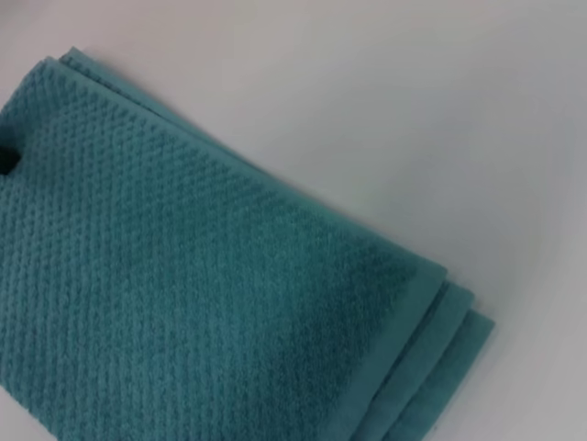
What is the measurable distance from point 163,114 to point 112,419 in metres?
0.174

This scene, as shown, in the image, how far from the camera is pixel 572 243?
0.302 m

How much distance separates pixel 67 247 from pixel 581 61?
1.009 ft

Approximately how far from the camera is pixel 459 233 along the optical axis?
0.309 meters

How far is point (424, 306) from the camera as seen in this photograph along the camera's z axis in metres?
0.297

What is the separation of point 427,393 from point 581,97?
179 mm

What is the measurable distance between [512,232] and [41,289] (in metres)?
0.266

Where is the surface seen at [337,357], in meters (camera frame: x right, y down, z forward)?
(0.030, 0.074, 0.298)

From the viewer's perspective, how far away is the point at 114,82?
34.5 centimetres

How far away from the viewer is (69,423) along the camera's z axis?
0.314 m

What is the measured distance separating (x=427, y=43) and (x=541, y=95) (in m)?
0.068

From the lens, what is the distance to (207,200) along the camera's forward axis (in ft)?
1.070

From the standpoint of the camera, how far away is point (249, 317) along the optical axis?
1.015 feet

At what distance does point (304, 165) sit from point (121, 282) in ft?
0.408

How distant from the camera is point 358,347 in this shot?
0.973 feet

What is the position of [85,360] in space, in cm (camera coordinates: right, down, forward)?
(-10.8, 8.2, 32.2)

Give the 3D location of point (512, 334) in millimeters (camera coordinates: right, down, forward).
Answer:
(122, 62, 299)

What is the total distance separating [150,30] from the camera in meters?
0.345
